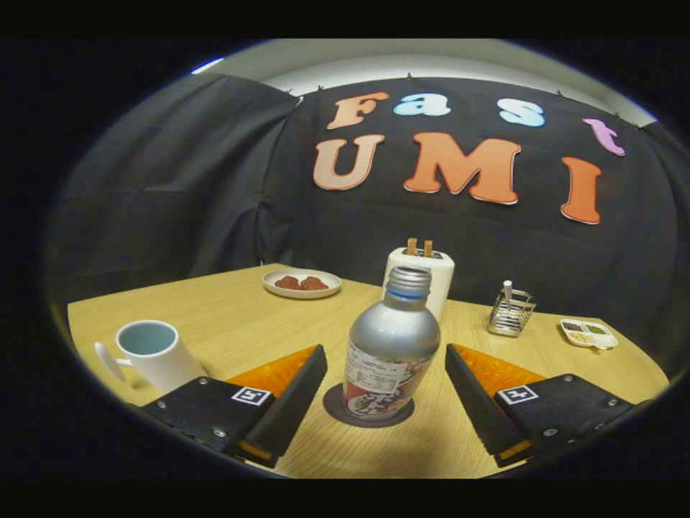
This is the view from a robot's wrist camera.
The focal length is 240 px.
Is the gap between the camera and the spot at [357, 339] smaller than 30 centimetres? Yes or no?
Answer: yes
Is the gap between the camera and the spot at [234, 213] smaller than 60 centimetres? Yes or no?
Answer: no
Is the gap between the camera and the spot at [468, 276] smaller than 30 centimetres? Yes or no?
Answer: no
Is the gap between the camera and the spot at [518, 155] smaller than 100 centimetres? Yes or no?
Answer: yes
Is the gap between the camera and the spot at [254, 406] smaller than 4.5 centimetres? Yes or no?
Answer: no
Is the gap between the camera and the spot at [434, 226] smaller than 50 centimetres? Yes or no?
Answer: no
